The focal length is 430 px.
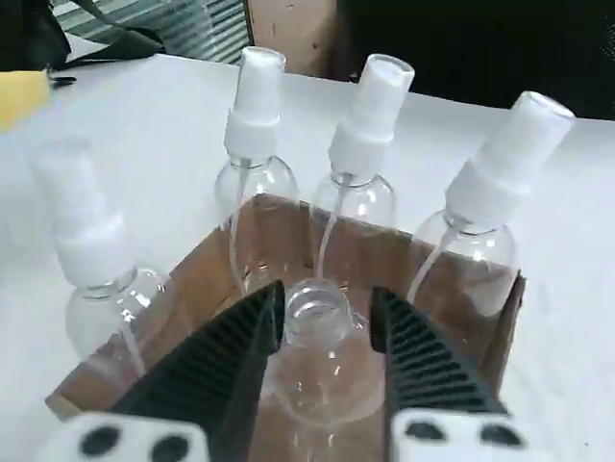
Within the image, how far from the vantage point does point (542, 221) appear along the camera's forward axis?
0.290 m

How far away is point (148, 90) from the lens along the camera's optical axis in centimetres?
50.5

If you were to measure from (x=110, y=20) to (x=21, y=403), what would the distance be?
1.896 feet

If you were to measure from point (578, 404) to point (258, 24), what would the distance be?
3.383 feet

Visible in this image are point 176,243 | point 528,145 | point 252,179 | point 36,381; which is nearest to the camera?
point 528,145

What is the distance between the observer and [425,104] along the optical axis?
42.7 centimetres

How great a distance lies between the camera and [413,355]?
0.100 metres

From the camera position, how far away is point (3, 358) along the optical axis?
0.251 metres

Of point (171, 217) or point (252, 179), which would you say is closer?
point (252, 179)

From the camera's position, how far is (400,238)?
225 millimetres

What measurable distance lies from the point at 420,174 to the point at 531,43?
24.6 cm

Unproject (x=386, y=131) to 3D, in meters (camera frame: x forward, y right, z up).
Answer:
(0.160, 0.026, 0.037)

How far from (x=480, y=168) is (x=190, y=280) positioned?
155mm

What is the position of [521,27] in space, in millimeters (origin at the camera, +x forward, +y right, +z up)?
(458, 215, 214)

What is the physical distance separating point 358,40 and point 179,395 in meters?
0.596

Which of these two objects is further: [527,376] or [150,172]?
[150,172]

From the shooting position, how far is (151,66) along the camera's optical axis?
554 millimetres

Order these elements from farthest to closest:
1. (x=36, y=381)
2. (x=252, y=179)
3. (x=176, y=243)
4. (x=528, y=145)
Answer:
(x=176, y=243), (x=36, y=381), (x=252, y=179), (x=528, y=145)

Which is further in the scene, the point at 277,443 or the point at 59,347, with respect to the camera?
the point at 59,347

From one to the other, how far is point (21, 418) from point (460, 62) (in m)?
0.535

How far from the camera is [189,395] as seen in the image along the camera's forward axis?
0.287 feet

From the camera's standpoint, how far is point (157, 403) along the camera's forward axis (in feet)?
0.277

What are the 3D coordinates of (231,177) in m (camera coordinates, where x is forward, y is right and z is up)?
(0.200, -0.040, 0.025)
